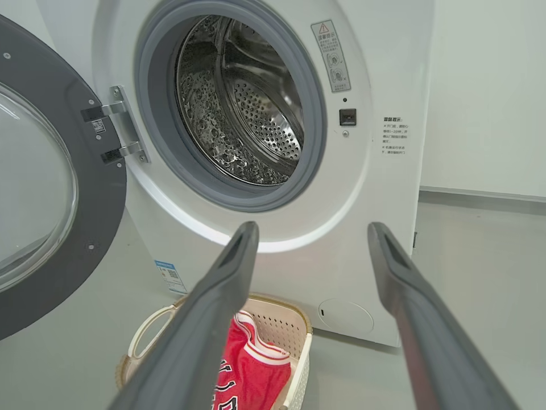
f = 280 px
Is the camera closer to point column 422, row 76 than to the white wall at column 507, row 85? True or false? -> true
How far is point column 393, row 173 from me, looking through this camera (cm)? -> Approximately 32.5 centimetres.
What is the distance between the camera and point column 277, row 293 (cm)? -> Its depth is about 51.4 centimetres.
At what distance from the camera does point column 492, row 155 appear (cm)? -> The depth is 74.5 centimetres.
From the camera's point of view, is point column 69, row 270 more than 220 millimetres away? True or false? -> true
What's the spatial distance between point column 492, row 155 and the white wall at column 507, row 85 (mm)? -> Just about 185 millimetres.
